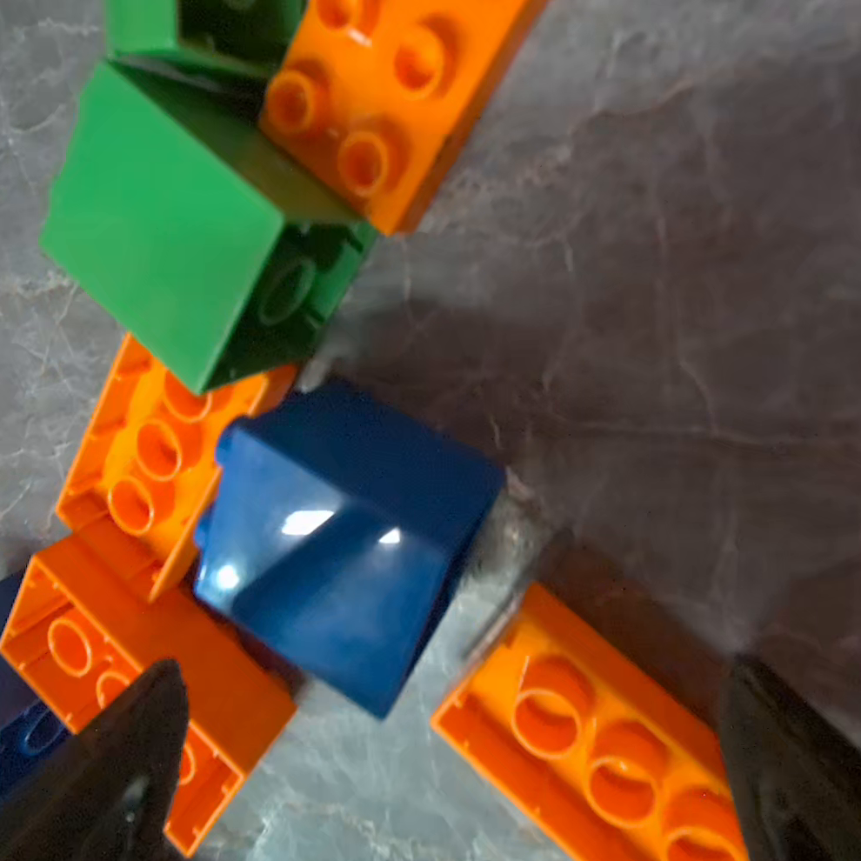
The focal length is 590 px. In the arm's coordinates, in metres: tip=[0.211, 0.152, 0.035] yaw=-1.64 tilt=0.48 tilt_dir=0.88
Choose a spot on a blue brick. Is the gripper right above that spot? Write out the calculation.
Blue brick: at (343, 532)
Going straight down, the gripper lands at: (487, 607)
Gap right in the image: about -0.013 m
Gap up in the image: about 0.027 m
Image right, in the arm's axes = (cos(yaw), sin(yaw)) = (cos(-1.64), sin(-1.64)) = (-0.069, -0.998)
Image up, in the arm's axes = (-sin(yaw), cos(yaw)) = (0.998, -0.069)
Move = gap right * image right + gap up * image up = -0.013 * (-0.069, -0.998) + 0.027 * (0.998, -0.069) = (0.028, 0.011) m
New position = tip + move = (0.211, 0.152) + (0.028, 0.011) = (0.239, 0.163) m
Distance to move = sqrt(0.028^2 + 0.011^2) = 0.030 m
Lined up (within 0.02 m)? 0.030 >= 0.02, so no
